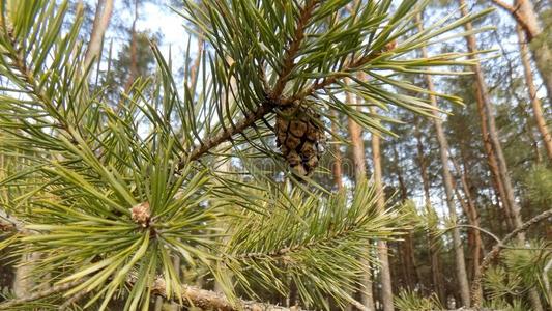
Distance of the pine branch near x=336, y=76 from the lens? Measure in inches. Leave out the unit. 11.6
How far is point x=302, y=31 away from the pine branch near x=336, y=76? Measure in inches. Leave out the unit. 1.2
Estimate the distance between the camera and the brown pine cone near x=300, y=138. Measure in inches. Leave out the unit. 13.2
